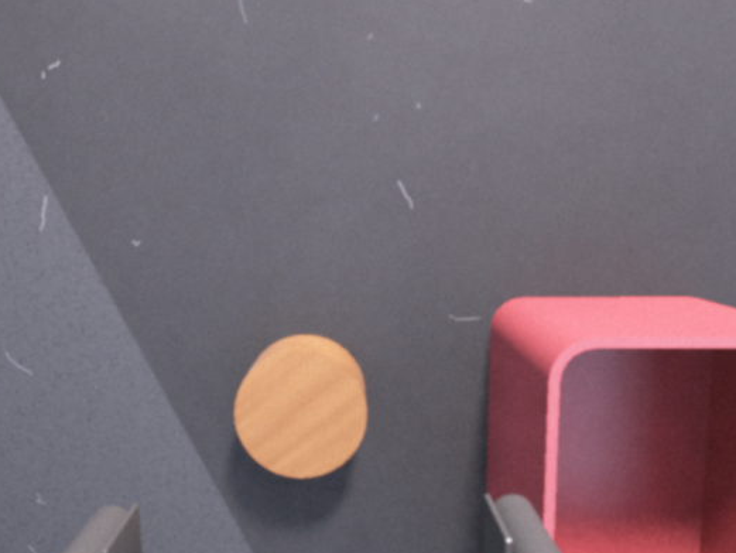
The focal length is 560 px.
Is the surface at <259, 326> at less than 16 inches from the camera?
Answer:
Yep.
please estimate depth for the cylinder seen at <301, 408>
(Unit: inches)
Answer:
8.0 inches.
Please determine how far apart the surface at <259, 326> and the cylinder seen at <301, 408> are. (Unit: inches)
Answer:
1.6 inches.
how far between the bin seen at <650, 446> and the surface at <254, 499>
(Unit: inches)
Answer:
6.5 inches.
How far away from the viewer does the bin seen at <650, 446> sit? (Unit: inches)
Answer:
9.1 inches.
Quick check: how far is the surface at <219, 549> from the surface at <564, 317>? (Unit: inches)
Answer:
6.8 inches.
